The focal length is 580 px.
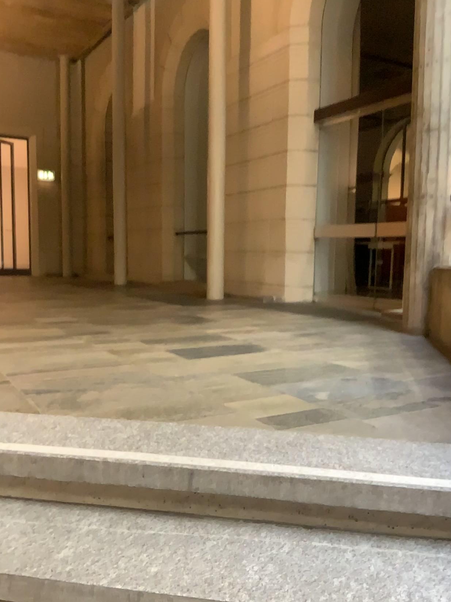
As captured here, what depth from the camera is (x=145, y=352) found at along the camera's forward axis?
10.4 feet

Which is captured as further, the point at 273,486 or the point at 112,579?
the point at 273,486

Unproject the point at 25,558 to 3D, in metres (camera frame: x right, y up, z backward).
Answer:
(-0.46, -0.59, -1.34)

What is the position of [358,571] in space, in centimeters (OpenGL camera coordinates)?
(30, -60, -129)

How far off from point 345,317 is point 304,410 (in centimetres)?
284

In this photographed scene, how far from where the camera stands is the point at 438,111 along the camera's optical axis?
12.5ft

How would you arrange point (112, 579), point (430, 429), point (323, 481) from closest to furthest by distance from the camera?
point (112, 579)
point (323, 481)
point (430, 429)

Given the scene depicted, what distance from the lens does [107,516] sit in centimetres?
154

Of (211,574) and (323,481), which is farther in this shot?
(323,481)

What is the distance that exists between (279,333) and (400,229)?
1293 mm

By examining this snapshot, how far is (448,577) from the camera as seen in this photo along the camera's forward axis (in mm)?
1274

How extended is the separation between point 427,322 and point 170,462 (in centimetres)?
261

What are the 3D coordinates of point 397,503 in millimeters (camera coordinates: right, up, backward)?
(423, -498, -1441)

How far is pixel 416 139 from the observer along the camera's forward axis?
3925 mm

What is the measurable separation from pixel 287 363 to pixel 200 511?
55.7 inches

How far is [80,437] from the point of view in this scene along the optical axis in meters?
1.73

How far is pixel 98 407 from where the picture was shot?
2.07 m

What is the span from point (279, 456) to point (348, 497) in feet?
0.71

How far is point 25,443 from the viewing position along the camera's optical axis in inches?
65.9

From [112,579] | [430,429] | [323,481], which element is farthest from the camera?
[430,429]

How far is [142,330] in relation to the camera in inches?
156

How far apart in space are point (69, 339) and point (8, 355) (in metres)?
0.60
